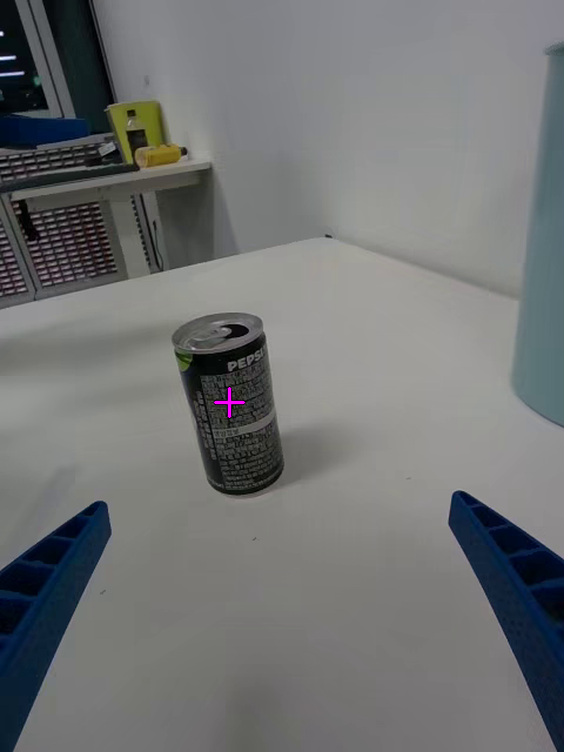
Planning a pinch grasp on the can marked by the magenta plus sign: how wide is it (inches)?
1.9

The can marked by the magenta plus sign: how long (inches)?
4.4

